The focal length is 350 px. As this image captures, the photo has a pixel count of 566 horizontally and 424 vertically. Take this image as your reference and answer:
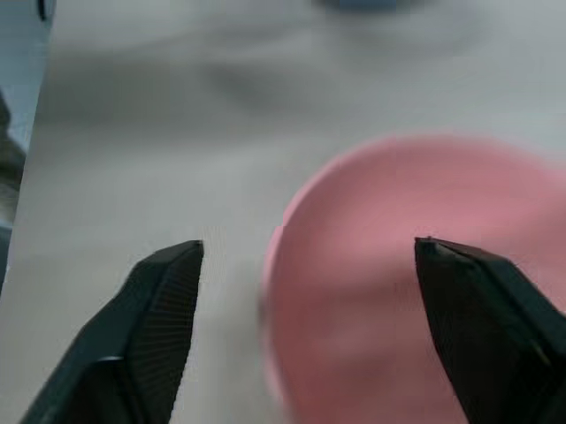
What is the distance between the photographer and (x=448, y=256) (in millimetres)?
82

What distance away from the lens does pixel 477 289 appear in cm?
7.0

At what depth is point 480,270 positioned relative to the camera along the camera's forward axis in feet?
0.233

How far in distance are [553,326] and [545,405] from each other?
0.013m

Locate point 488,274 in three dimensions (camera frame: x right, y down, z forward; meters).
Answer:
(0.042, 0.013, 0.069)

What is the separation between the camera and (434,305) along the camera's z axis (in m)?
0.090

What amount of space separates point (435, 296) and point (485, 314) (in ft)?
0.076

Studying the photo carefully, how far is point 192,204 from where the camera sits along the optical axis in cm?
17.5

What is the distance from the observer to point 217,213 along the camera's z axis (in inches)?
6.69

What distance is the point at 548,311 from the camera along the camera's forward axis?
0.200 feet

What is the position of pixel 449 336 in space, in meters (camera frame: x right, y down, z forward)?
(0.040, 0.029, 0.081)

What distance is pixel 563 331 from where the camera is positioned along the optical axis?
0.058 meters

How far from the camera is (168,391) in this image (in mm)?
73

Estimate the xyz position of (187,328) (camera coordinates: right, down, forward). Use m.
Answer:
(-0.022, 0.029, 0.086)

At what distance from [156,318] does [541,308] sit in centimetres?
7.0
